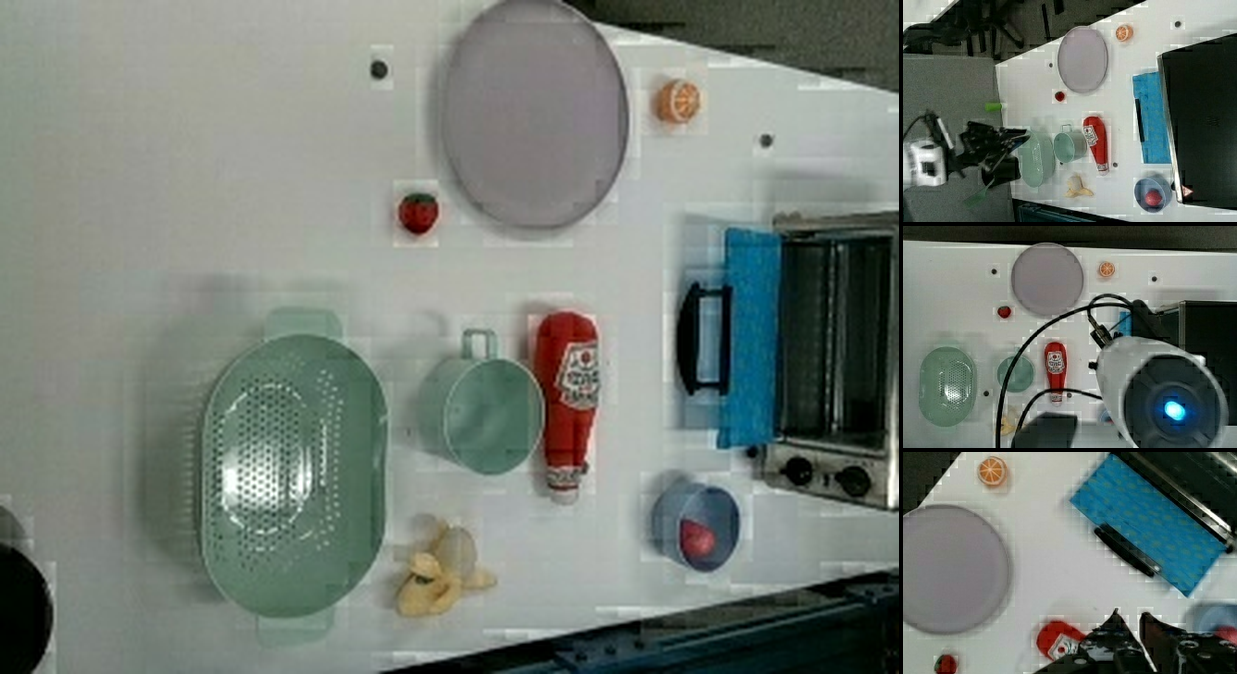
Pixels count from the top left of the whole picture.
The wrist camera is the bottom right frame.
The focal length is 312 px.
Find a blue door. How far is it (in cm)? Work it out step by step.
Position in the image: (1152, 536)
Endpoints: (1091, 477), (1204, 571)
Apparent size = sqrt((1204 - 1091)**2 + (571 - 477)**2) = 147 px
True size ~ 26.2 cm
Depth = focal length * true size / apparent size = 312 * 26.2 / 147 = 55.6 cm
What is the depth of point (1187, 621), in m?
0.560
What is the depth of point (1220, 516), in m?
0.543
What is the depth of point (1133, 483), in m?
0.556
